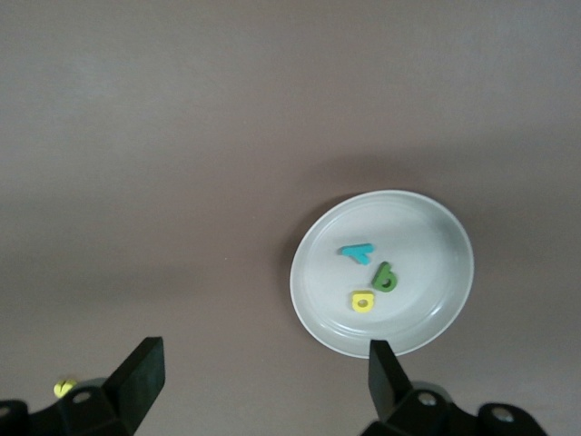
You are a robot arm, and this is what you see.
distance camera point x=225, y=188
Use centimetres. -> 36.7 centimetres.
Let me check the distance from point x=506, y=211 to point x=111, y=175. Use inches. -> 16.6 inches.
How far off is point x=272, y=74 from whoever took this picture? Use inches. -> 13.3 inches.
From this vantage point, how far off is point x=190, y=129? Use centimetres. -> 34.9 centimetres.
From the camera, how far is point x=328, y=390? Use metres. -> 0.443 metres.
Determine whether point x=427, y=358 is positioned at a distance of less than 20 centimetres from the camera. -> No.
